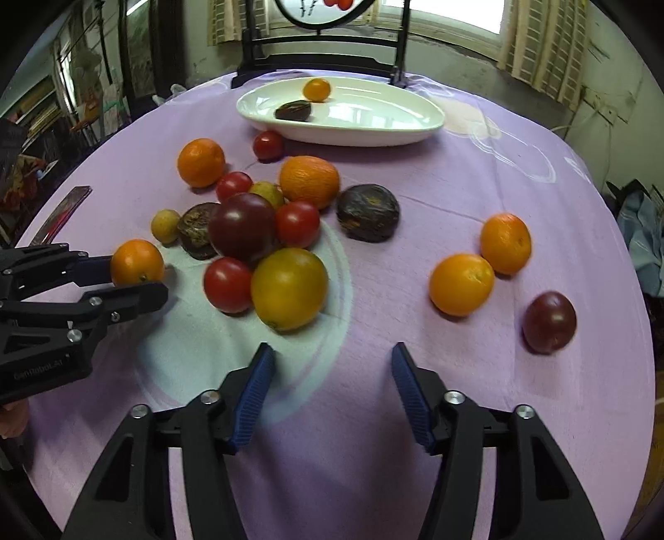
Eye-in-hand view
Would the yellow-green fruit at pixel 289,282 make it through a 7.5 cm-wide passage? Write 1 for yes and 0 for no.
Answer:
1
i need the depth for the orange at pixel 462,280
Give it in cm. A rough figure will do.
Answer:
12 cm
Check which of the white plate at pixel 363,113 and the yellow-green fruit at pixel 289,282 is farther from the camera.
Answer:
the white plate
